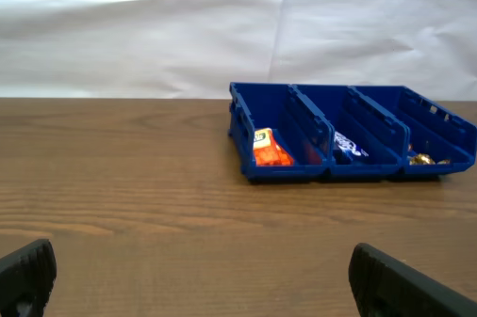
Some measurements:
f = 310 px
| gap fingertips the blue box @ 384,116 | 390 millimetres |
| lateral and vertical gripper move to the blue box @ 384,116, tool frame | 223 millimetres right, then 64 millimetres down |
